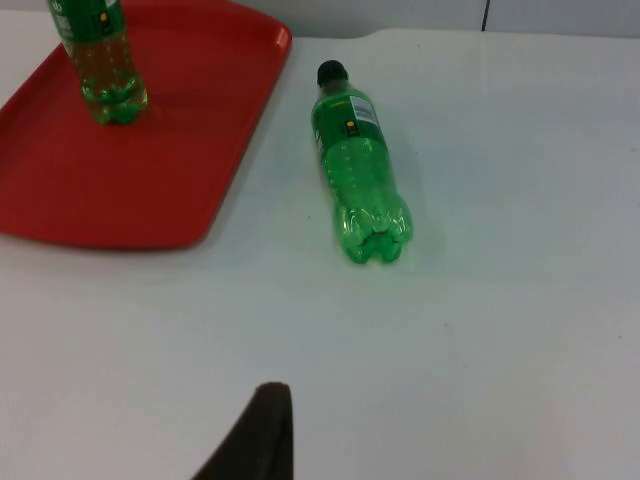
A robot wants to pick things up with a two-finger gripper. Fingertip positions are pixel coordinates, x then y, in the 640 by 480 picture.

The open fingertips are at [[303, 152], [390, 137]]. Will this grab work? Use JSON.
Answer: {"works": true}

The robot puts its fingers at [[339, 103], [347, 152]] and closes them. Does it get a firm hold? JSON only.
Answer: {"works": false, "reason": "too_narrow"}

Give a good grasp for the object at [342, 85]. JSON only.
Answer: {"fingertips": [[306, 153], [390, 140]]}

